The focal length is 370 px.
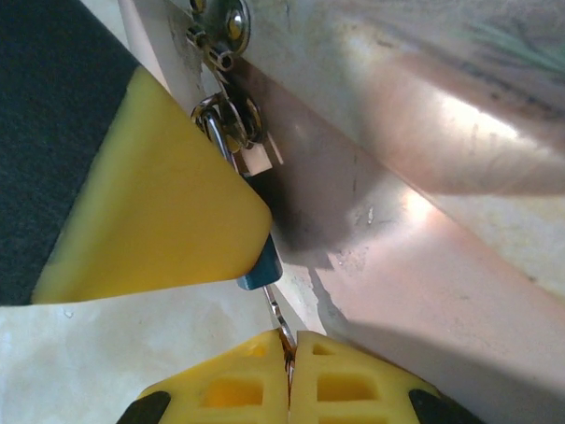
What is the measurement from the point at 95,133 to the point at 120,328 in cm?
16.9

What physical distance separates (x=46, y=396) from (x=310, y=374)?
17.6 centimetres

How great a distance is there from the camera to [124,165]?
1.98 inches

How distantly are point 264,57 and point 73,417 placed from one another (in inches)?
7.46

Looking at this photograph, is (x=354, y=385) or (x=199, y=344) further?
(x=199, y=344)

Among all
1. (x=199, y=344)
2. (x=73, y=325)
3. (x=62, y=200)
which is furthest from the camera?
(x=73, y=325)

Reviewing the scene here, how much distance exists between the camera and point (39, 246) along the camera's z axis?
0.158 ft

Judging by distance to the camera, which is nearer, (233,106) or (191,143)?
(191,143)

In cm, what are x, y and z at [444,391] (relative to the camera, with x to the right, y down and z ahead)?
(2.9, 3.2, 6.4)

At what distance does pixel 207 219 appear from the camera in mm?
64

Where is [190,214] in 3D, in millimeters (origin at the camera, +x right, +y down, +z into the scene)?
(-15, 0, 61)

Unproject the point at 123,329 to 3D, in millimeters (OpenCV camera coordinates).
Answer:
(-82, 61, 189)

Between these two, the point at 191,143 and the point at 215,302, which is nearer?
the point at 191,143

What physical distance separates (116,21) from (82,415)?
0.365 m

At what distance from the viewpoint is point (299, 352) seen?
78mm

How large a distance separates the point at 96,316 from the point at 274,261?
157 millimetres

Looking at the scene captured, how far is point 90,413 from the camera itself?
170mm

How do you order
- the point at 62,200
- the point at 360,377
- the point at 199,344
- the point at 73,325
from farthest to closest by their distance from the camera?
the point at 73,325 > the point at 199,344 > the point at 360,377 > the point at 62,200

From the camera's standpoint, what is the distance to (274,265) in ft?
0.274

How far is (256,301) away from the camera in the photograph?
179 mm

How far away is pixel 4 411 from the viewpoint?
18.1 centimetres

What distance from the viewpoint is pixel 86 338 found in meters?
0.191
